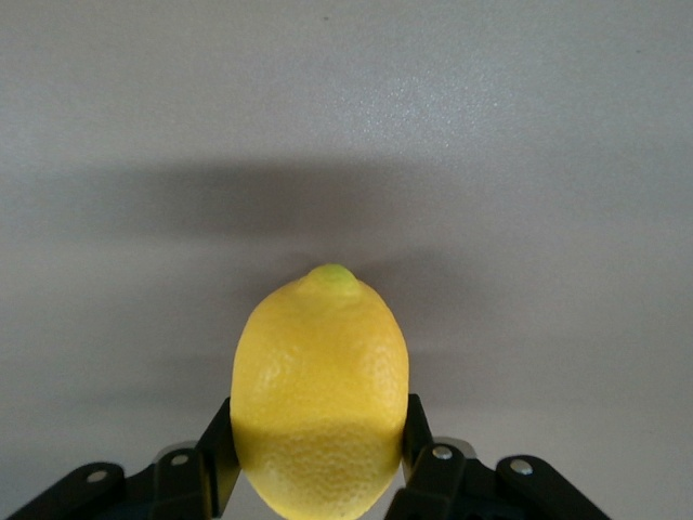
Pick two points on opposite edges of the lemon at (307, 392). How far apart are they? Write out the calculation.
True span: about 5.9 cm
Opposite edges: (231, 392), (407, 392)
Apparent span = 407 - 231 = 176 px
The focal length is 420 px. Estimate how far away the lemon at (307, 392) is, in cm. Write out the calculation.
Depth = focal length * true span / apparent span = 420 * 5.9 / 176 = 14.1 cm
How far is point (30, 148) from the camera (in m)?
0.16
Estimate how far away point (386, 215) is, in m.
0.17
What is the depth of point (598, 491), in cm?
20.2
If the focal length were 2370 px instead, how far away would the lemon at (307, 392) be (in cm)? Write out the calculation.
Depth = focal length * true span / apparent span = 2370 * 5.9 / 176 = 79.4 cm
